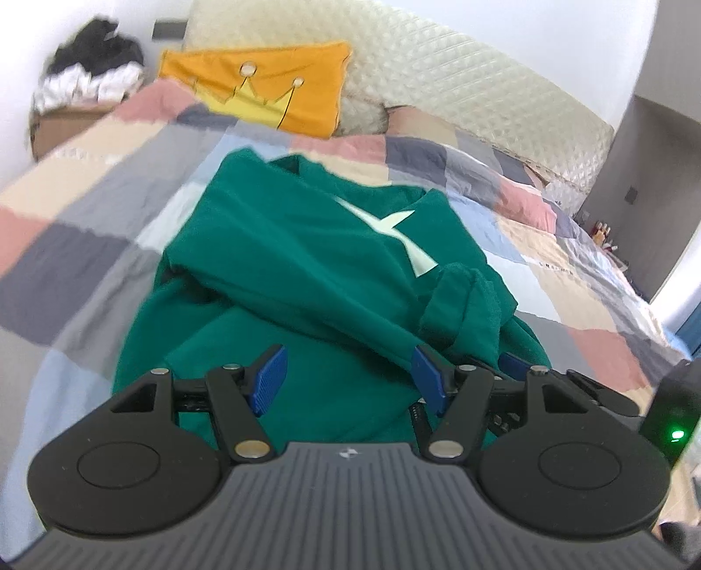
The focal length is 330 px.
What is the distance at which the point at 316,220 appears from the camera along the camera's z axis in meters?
0.373

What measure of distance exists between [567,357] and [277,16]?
4.096 ft

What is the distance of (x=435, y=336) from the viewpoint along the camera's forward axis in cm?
26.9

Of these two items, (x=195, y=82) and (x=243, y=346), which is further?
(x=195, y=82)

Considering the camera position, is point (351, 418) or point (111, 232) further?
point (111, 232)

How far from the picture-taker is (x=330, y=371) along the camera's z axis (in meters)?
0.262

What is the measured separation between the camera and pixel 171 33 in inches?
35.52

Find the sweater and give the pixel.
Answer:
(306, 281)

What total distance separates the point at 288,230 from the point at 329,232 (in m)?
0.045

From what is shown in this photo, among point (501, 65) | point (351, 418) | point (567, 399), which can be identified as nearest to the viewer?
point (567, 399)

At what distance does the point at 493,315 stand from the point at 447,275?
0.201 ft

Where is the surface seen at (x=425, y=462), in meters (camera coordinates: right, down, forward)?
(0.015, 0.037, 0.055)

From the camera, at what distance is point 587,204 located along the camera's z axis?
1.236m

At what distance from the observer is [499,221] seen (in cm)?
82.3

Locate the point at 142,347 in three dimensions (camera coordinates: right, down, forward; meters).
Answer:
(-0.174, 0.062, 0.229)

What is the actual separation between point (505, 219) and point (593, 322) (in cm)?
38.8

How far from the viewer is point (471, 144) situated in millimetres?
1006

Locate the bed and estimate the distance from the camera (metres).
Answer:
(565, 281), 0.687 metres

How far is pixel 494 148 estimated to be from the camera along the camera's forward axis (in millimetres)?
1077
